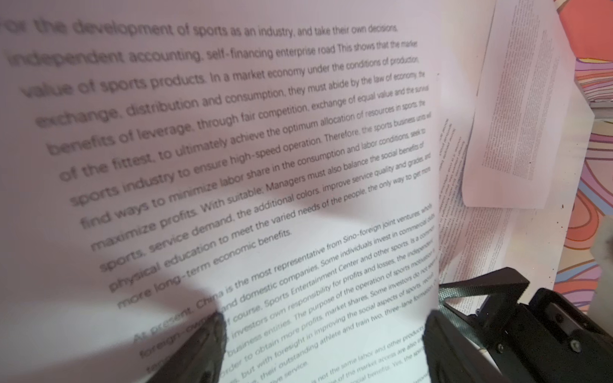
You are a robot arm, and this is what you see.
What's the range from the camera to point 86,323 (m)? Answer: Depth: 0.077 m.
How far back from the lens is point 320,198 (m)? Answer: Around 0.115 m.
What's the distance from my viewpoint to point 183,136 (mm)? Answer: Close to 81 mm.
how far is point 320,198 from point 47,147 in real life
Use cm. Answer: Best guess: 8.6 cm.
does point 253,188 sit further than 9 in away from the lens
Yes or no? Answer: no
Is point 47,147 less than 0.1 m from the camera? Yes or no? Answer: yes
